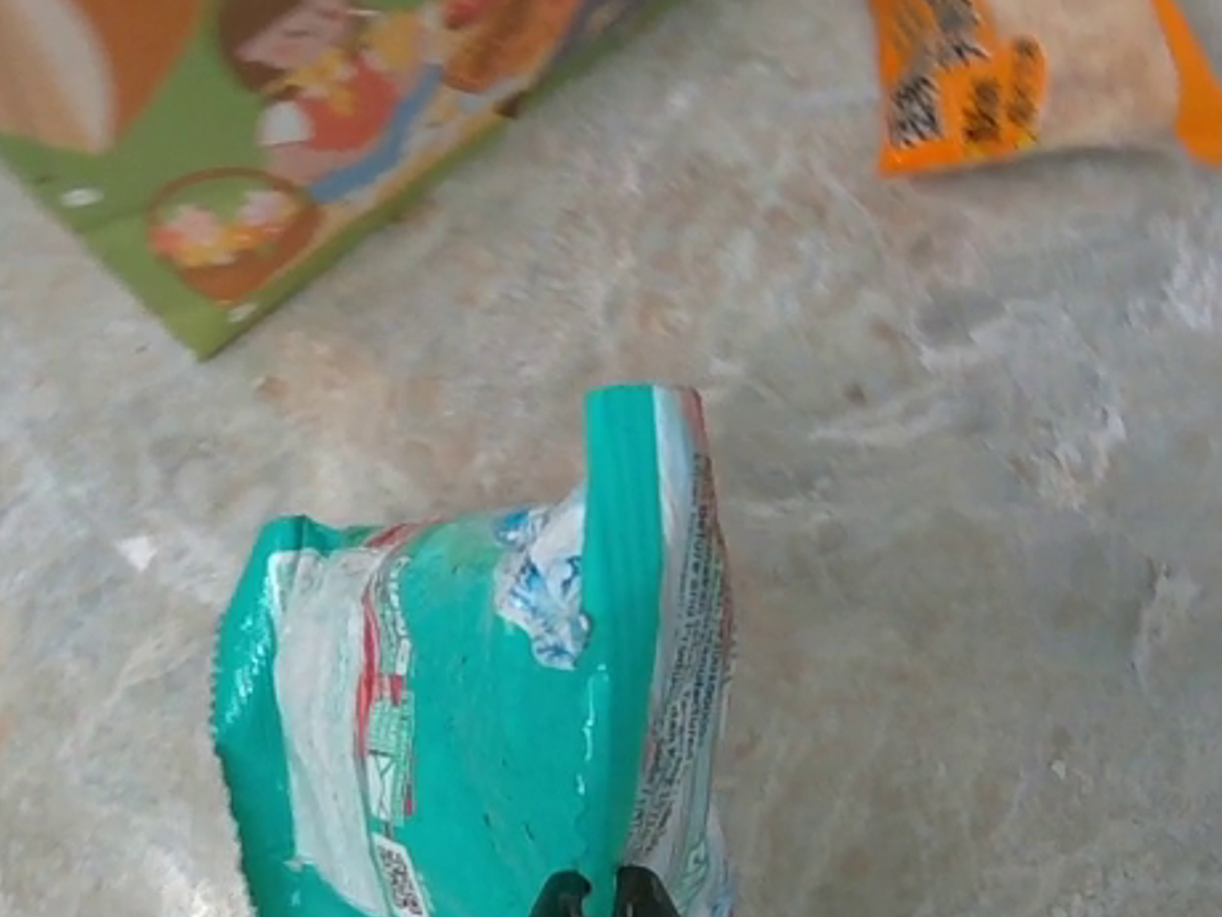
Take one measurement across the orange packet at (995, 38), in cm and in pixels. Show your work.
Actual size ≈ 7.3 cm
Opposite edges: (875, 42), (1194, 33)
Size in the image = √((1194 - 875)² + (42 - 33)²) = 319 px
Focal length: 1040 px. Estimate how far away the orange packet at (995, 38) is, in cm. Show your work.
Depth = focal length · actual size / size in the image = 1040 · 7.3 / 319 = 23.8 cm
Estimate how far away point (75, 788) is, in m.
0.259
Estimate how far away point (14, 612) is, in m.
0.280
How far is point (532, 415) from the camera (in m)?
0.260
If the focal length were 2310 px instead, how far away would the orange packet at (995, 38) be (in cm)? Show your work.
Depth = focal length · actual size / size in the image = 2310 · 7.3 / 319 = 52.9 cm
